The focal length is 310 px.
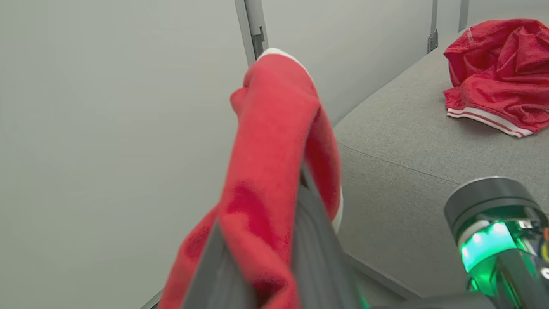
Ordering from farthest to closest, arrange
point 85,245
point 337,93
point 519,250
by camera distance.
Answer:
1. point 337,93
2. point 85,245
3. point 519,250

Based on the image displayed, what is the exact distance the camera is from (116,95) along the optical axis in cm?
49.3

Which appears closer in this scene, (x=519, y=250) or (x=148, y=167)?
(x=519, y=250)

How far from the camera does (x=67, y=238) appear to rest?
50.5 cm

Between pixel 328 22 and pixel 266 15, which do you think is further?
pixel 328 22

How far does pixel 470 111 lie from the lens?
0.422 m

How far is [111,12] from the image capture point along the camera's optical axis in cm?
45.0

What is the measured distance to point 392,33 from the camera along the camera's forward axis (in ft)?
3.705

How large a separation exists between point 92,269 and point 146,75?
34.4 centimetres

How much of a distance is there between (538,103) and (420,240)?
0.248 meters

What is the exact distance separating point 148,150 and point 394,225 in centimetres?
43.1

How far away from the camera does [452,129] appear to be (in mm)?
460

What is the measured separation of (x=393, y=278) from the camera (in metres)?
0.545

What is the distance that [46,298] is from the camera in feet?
1.662

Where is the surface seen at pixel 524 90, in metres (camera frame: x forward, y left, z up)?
(0.400, -0.338, 0.085)

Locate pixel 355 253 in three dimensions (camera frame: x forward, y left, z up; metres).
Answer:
(0.592, -0.149, -0.181)

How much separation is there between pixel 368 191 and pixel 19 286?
0.544m
